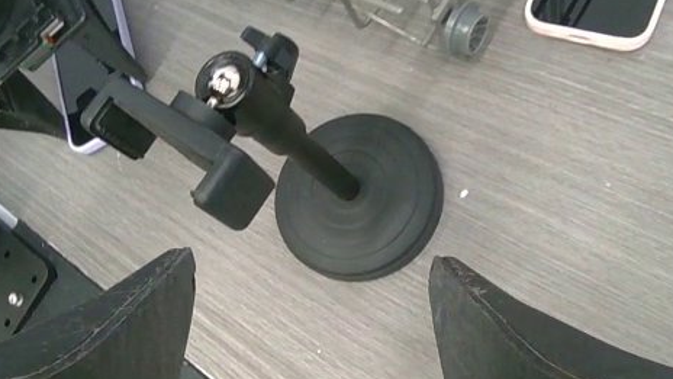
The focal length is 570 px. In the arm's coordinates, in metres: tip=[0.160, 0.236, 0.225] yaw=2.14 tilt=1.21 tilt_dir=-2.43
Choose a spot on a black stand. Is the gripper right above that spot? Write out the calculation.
Black stand: pixel (361, 185)
Where the gripper would land: (446, 332)
Gap right in the image ~ -0.043 m
Gap up in the image ~ 0.090 m
Image right, in the arm's axes = (cos(yaw), sin(yaw)) = (cos(2.14), sin(2.14)) = (-0.539, 0.842)
Image up, in the arm's axes = (-sin(yaw), cos(yaw)) = (-0.842, -0.539)
Move = gap right * image right + gap up * image up = -0.043 * (-0.539, 0.842) + 0.090 * (-0.842, -0.539) = (-0.053, -0.085) m
New position = tip + move = (0.160, 0.236) + (-0.053, -0.085) = (0.107, 0.151) m
Length of the move = sqrt((-0.053)**2 + (-0.085)**2) = 0.100 m
Lined up (within 0.02 m)? 0.100 >= 0.02, so no
